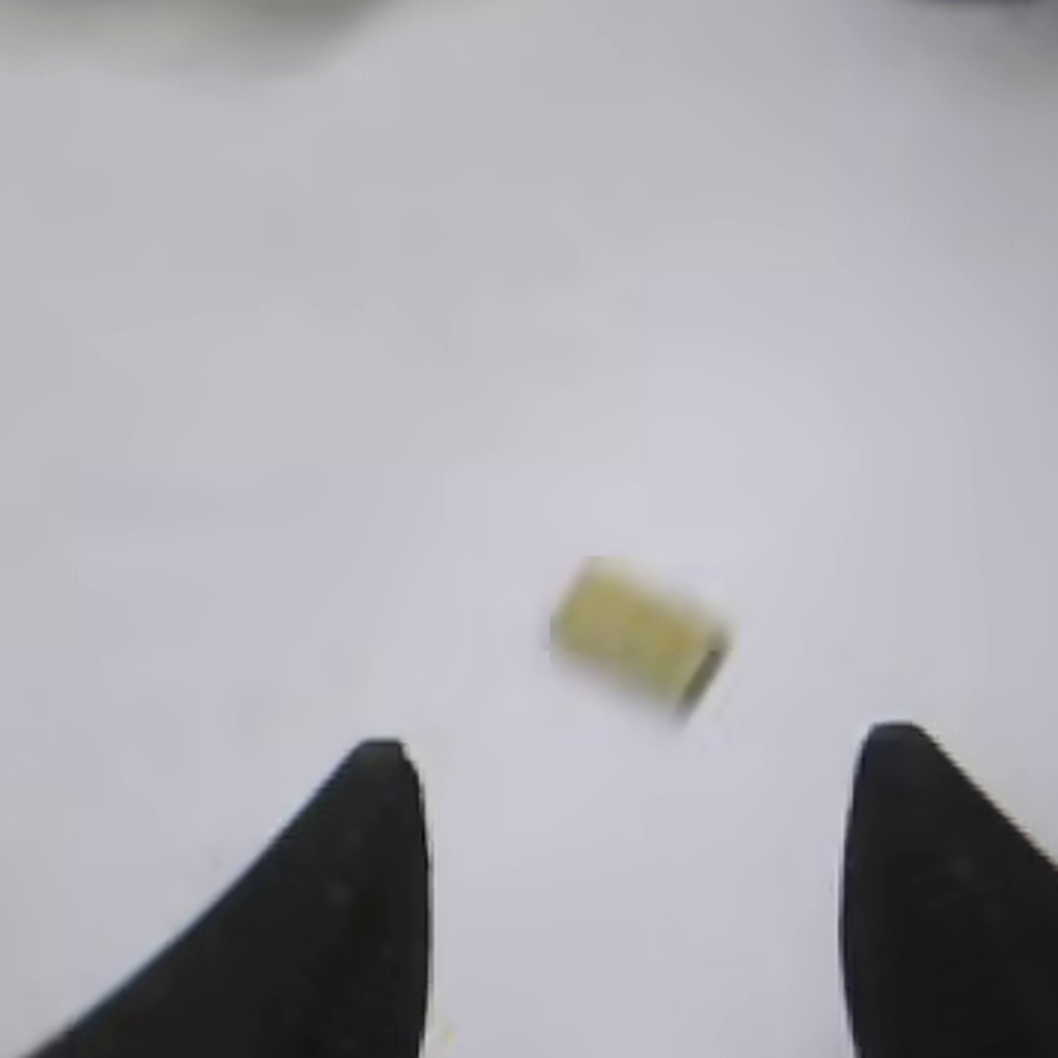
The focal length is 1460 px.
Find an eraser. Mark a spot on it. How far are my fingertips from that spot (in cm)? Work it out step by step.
Where the fingertips would meet: at (637, 854), depth ~ 12.1 cm
Eraser: at (640, 637), depth ~ 30.8 cm
Ahead = object depth - fingertip depth = 30.8 - 12.1 = 18.7 cm
Right of the fingertips ~ -0.1 cm
Down from the fingertips ~ -0.7 cm
Distance = sqrt(ahead**2 + right**2 + down**2) = sqrt(18.7**2 + (-0.1)**2 + (-0.7)**2) = 18.7 cm
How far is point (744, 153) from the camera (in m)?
0.33
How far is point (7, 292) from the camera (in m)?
0.34
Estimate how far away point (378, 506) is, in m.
0.32
